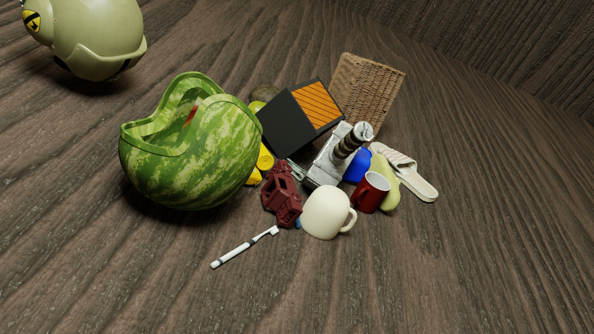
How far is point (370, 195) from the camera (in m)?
1.036
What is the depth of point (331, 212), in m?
0.897
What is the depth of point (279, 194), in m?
0.923
